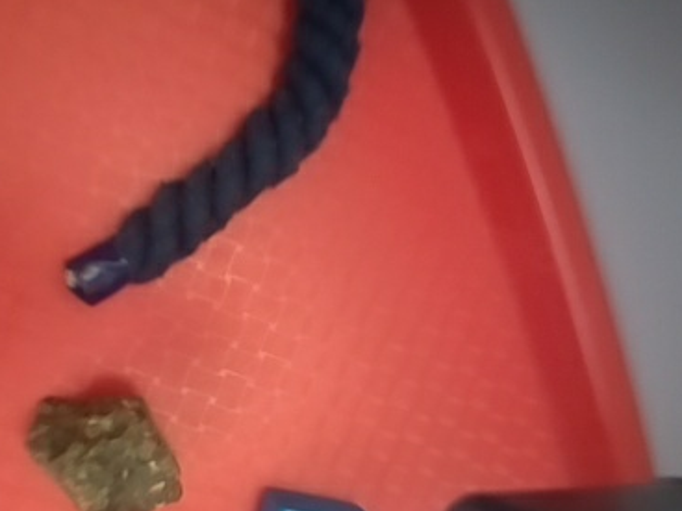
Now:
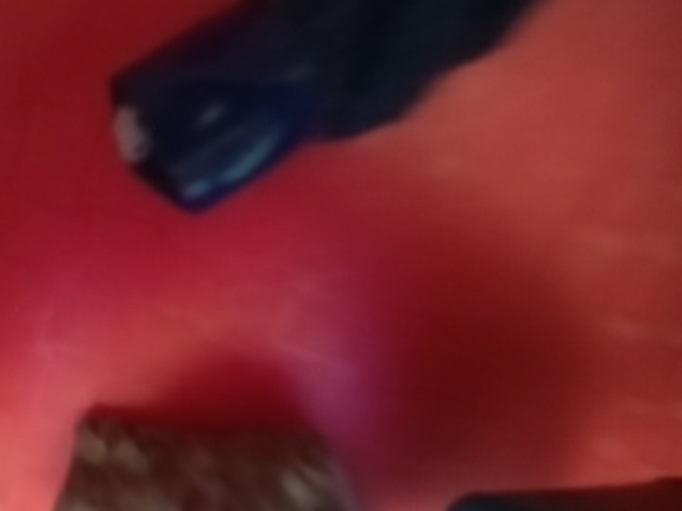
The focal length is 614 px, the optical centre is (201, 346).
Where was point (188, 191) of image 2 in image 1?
[90, 298]
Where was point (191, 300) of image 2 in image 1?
[90, 347]
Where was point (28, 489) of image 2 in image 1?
[11, 440]
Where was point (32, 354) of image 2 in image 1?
[20, 370]
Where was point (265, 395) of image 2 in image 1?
[122, 390]
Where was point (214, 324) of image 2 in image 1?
[99, 357]
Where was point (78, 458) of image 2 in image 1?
[39, 413]
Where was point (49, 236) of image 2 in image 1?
[33, 319]
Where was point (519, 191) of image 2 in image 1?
[219, 304]
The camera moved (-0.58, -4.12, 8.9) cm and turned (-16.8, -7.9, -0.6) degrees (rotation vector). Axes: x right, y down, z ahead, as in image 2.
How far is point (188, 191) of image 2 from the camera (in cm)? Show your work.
Match in image 1: (90, 298)
Lens distortion: small
Corrected for the turn = (90, 298) rotated by (16.8, 7.9, 0.6) degrees = (173, 108)
Disparity in y = 108 − 191 = -83 px
Pixels from centre = 108 − 346 = -238 px
Depth = (focal length × move down − pixels from centre × move ahead) ÷ disparity = (614 × (-4.12) − (-238) × 8.9) ÷ (-83) = (-2529.68 − (-2118.2)) ÷ (-83) = -411.48 ÷ (-83) = 5.0 cm
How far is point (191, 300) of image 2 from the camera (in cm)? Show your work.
Match in image 1: (90, 347)
Lens distortion: small
Corrected for the turn = (90, 347) rotated by (16.8, 7.9, 0.6) degrees = (174, 162)
Disparity in y = 162 − 300 = -138 px
Pixels from centre = 162 − 346 = -184 px
Depth = (focal length × move down − pixels from centre × move ahead) ÷ disparity = (614 × (-4.12) − (-184) × 8.9) ÷ (-138) = (-2529.68 − (-1637.6)) ÷ (-138) = -892.08 ÷ (-138) = 6.5 cm
